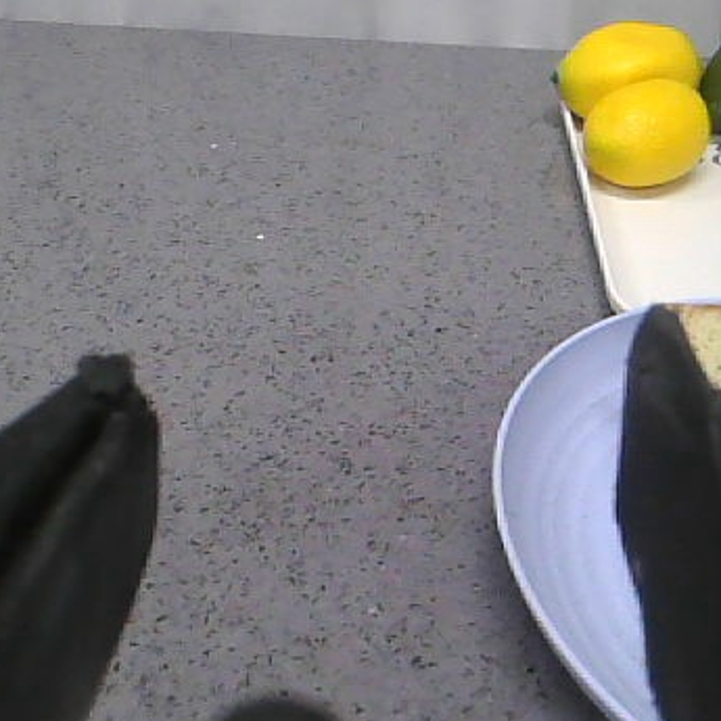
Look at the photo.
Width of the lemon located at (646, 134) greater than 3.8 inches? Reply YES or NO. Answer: NO.
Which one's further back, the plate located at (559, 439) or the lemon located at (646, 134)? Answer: lemon
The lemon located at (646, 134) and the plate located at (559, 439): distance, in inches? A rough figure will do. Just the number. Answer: 8
